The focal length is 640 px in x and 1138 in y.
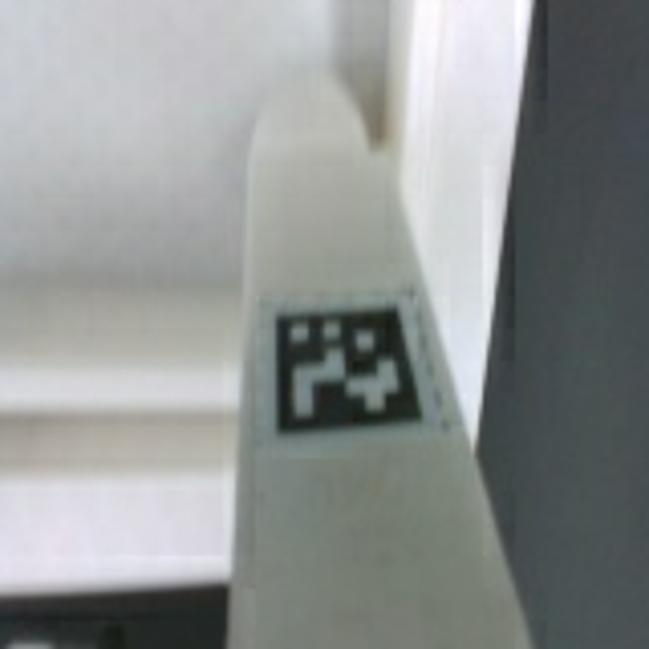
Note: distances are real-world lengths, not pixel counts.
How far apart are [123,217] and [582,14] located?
0.129 meters

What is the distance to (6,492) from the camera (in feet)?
0.550

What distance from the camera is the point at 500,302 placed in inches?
7.82

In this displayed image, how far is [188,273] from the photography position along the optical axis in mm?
183

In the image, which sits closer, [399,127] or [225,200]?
[399,127]

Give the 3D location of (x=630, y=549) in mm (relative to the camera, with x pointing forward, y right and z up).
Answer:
(233, 114, -47)

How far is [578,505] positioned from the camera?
8.84 inches

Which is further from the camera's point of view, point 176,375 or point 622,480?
point 622,480

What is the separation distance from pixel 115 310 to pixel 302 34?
6.7cm

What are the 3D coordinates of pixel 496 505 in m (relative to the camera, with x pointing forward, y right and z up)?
(0.221, 0.060, -0.036)

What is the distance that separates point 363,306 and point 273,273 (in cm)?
1.9

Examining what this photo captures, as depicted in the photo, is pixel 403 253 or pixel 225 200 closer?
pixel 403 253

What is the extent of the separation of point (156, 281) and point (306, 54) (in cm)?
5.5

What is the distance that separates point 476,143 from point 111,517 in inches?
4.29

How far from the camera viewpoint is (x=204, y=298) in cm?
18.4

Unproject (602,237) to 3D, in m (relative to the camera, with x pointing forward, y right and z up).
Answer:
(0.196, 0.086, 0.015)

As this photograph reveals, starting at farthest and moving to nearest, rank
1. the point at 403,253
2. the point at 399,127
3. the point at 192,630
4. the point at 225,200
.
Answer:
the point at 192,630, the point at 225,200, the point at 399,127, the point at 403,253

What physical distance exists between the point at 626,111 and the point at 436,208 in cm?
6.9

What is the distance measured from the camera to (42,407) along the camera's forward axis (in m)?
0.168

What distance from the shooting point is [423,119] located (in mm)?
150

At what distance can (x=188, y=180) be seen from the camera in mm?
175

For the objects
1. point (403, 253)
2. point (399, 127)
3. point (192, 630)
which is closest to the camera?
point (403, 253)

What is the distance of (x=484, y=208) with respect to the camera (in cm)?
16.0
